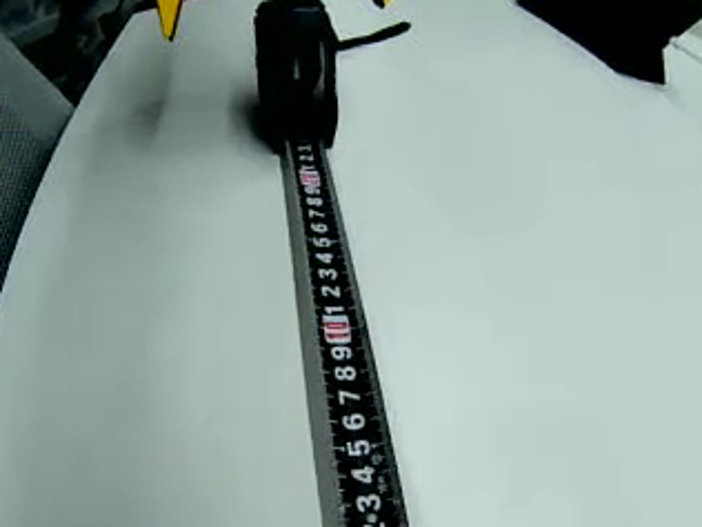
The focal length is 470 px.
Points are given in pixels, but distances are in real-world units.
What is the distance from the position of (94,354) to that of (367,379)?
0.126 meters

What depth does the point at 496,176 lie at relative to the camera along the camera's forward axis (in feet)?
0.876

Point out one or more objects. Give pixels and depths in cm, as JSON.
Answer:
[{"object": "case", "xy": [294, 63], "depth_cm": 25.3}]

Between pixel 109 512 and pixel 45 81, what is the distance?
38.2cm

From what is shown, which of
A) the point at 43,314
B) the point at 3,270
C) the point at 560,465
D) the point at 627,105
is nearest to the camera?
the point at 560,465

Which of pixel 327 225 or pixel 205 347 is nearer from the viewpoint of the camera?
pixel 205 347

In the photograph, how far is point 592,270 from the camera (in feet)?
0.729

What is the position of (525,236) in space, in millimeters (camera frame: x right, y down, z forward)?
(91, -16, 236)

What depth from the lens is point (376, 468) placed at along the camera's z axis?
14.8cm

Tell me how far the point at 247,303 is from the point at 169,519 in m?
0.100

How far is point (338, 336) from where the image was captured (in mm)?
184

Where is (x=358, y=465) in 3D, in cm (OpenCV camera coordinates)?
(0.3, 6.8, 14.8)

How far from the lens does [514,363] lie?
0.188m

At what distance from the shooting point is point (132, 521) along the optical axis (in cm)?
14.2

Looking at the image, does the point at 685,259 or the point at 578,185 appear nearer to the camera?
the point at 685,259

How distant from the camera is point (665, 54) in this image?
45.6 centimetres

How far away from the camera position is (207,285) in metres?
0.215

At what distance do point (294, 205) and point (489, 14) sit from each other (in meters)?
0.389
